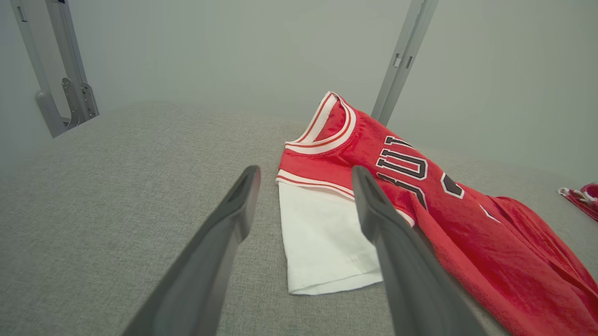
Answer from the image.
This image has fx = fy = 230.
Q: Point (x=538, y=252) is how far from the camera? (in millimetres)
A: 233 mm
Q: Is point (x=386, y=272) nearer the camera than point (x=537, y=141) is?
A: Yes
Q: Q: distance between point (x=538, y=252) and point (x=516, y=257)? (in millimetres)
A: 71 mm
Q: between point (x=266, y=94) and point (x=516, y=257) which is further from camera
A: Point (x=266, y=94)
